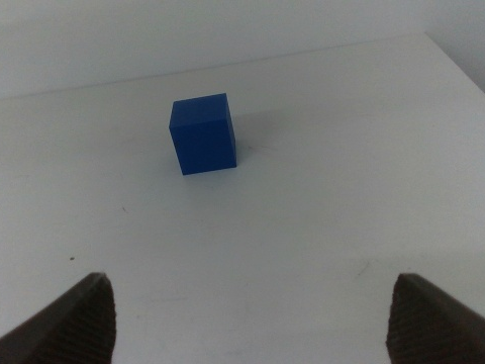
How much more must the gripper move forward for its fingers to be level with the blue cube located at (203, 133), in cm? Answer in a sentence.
Counting only the direction the gripper points, the blue cube located at (203, 133) is ahead of the jaw tips by 28.7 cm.
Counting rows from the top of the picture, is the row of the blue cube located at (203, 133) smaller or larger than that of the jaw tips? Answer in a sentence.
The row number is smaller for the blue cube located at (203, 133).
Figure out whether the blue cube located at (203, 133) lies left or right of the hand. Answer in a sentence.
The blue cube located at (203, 133) lies to the gripper's left.
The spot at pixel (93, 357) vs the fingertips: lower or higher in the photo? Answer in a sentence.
In the photo, the spot at pixel (93, 357) appears lower than the fingertips.
